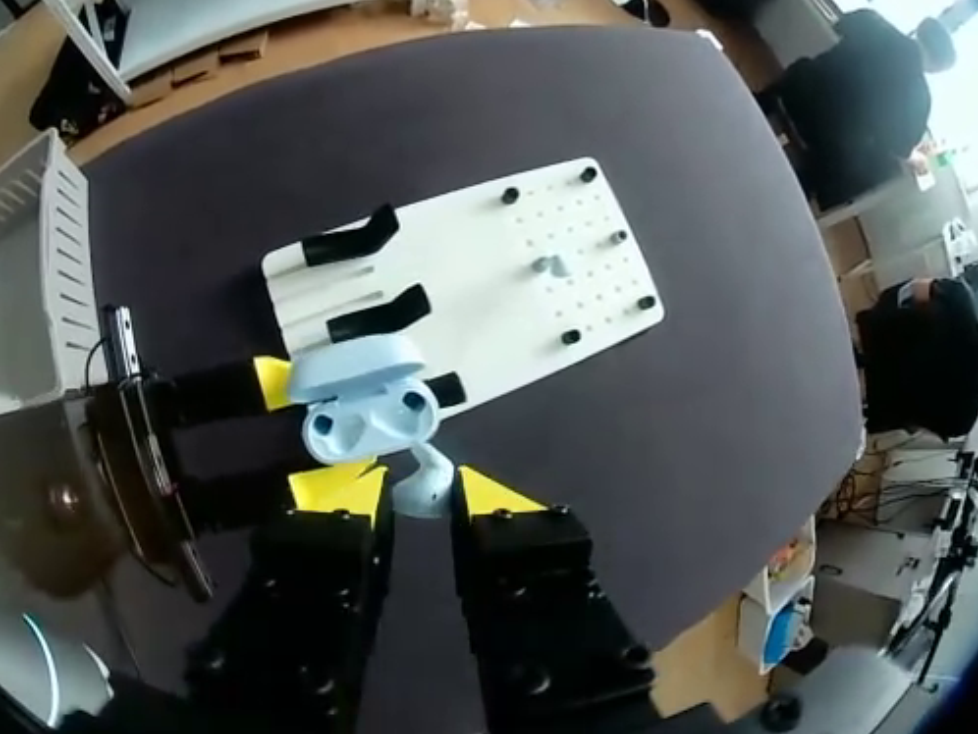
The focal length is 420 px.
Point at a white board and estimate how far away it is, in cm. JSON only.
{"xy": [466, 244], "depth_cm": 31.1}
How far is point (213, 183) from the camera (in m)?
0.305
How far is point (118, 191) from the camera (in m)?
0.294
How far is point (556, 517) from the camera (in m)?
0.083
